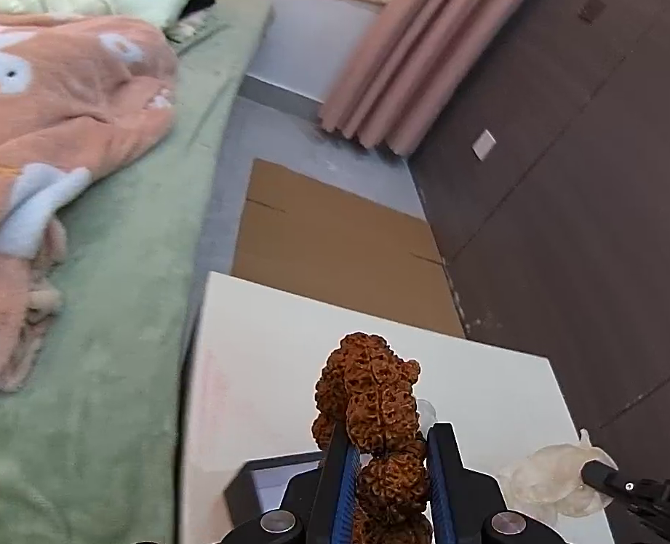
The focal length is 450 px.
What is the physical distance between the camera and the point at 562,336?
92.0 centimetres

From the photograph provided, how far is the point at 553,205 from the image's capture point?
106.6 centimetres

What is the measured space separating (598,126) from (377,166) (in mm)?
947

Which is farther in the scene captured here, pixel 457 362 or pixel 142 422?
pixel 457 362

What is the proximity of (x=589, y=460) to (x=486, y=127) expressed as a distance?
1.397 m

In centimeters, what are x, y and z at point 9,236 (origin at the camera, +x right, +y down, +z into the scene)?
(-24.0, -3.3, 26.5)

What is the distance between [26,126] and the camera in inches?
12.53

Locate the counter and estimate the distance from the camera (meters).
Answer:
(256, 353), 0.358 meters

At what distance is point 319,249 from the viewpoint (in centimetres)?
123.5

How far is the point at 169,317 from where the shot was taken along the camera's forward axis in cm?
34.8

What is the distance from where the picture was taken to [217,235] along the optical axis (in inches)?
43.21

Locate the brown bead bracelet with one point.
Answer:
[378,469]

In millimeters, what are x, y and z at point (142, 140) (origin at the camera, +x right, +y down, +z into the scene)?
(-223, -155, 468)

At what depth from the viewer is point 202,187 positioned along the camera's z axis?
1.636 feet

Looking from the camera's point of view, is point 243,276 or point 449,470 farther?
point 243,276

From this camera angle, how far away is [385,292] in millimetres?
1229

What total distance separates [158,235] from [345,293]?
778mm

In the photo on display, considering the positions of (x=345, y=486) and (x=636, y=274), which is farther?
(x=636, y=274)

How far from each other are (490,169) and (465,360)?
1054mm

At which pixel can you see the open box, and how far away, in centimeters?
(270,486), 23.5 centimeters
